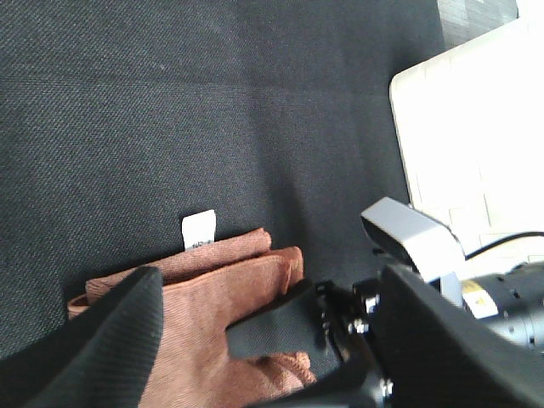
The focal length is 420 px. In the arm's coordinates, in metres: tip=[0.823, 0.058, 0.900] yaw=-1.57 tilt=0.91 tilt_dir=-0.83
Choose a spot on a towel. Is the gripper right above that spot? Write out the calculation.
Towel: at (213, 297)
Spot straight below the gripper: (60, 280)
Error right in the picture ≈ 0.103 m
Error up in the picture ≈ -0.013 m
Picture right, in the arm's axes = (cos(yaw), sin(yaw)) = (cos(-1.57), sin(-1.57)) = (0.001, -1.000)
Picture up, in the arm's axes = (-sin(yaw), cos(yaw)) = (1.000, 0.001)
Move = error right × picture right + error up × picture up = 0.103 × (0.001, -1.000) + (-0.013) × (1.000, 0.001) = (-0.013, -0.103) m
Target = tip + move = (0.823, 0.058) + (-0.013, -0.103) = (0.810, -0.045) m
Distance to move = √((-0.013)² + (-0.103)²) = 0.104 m
Lined up (within 0.02 m)? 0.104 ≥ 0.02, so no
